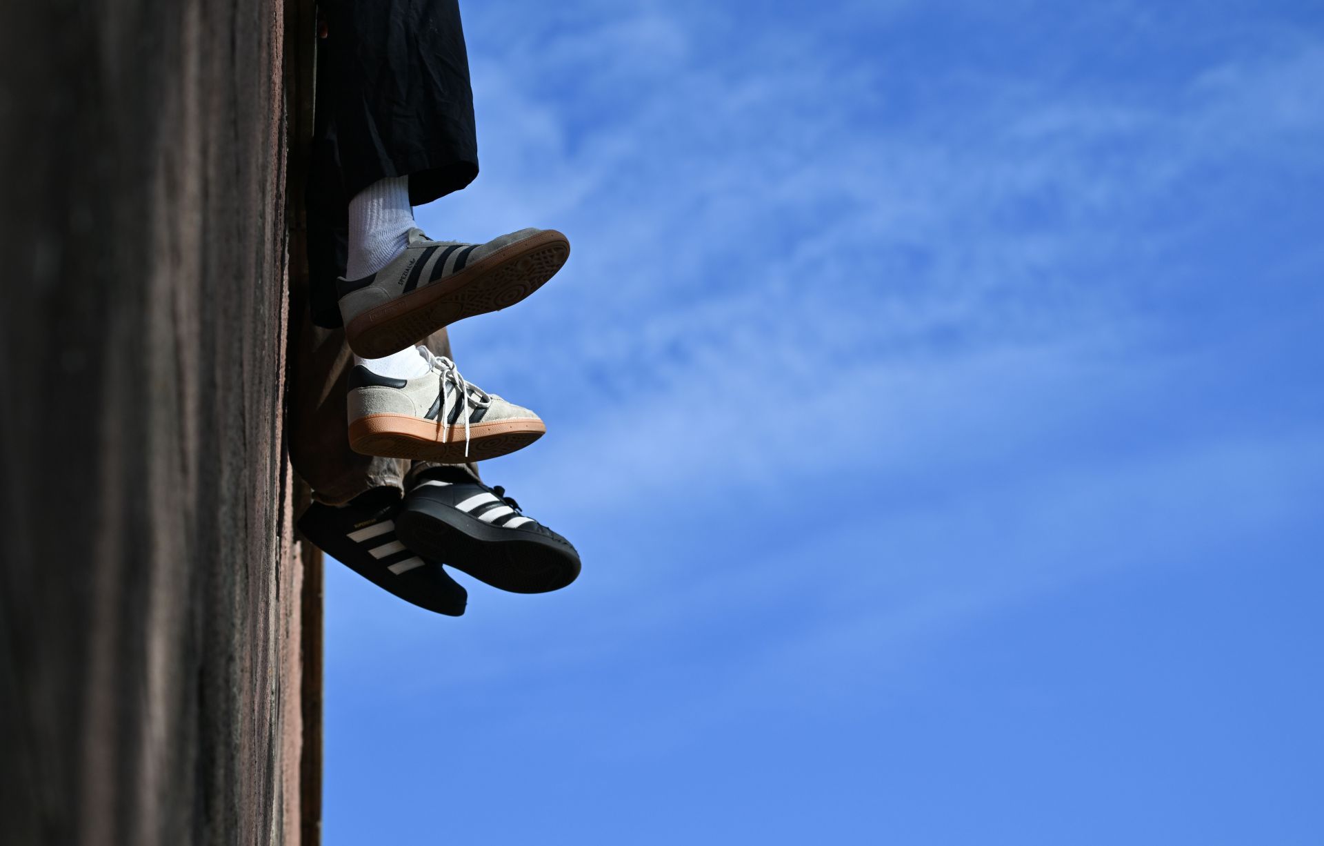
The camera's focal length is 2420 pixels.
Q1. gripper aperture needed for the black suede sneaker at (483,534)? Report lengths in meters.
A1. I'd estimate 0.11m.

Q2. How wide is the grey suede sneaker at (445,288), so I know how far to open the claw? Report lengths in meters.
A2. It measures about 0.10m.

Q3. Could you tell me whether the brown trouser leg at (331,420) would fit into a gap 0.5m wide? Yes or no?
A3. Yes.

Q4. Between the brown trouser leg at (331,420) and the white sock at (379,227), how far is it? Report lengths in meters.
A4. Approximately 0.42m.

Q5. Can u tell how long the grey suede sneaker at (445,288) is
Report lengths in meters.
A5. I'd say 0.25m.

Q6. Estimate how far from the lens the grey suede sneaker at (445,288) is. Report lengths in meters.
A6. It's 2.47m away.

